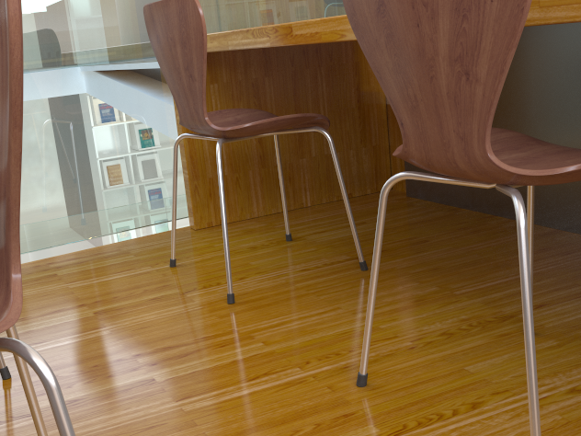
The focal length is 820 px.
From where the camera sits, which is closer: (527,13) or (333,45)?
(527,13)

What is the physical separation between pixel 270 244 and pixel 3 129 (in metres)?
1.70

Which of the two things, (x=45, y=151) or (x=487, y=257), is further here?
(x=45, y=151)

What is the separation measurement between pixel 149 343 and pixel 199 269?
525mm

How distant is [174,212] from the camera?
2173mm

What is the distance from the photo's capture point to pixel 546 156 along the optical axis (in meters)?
1.23

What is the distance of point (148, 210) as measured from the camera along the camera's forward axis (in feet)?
8.51

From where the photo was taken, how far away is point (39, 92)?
7.76ft

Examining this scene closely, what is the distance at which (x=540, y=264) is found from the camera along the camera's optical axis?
6.35 feet

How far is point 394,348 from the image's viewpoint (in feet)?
5.00

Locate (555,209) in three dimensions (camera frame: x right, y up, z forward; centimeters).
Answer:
(70, 2, 221)

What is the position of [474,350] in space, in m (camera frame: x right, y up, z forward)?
(0.33, -0.24, 1.48)

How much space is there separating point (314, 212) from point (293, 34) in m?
1.01

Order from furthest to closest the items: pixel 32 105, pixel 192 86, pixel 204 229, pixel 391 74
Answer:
pixel 204 229, pixel 32 105, pixel 192 86, pixel 391 74

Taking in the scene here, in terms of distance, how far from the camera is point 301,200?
2794mm

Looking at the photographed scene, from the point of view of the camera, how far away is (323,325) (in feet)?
5.49

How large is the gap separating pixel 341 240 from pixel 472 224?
0.38 m

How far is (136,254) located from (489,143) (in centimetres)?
155

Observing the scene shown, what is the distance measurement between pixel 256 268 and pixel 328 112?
0.84 meters

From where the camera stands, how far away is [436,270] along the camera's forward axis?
1963mm

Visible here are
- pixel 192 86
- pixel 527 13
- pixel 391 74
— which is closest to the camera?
pixel 527 13

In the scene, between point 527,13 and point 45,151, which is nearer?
point 527,13

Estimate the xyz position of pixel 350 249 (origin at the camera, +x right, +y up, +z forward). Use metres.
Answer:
(0.16, -0.09, 2.22)
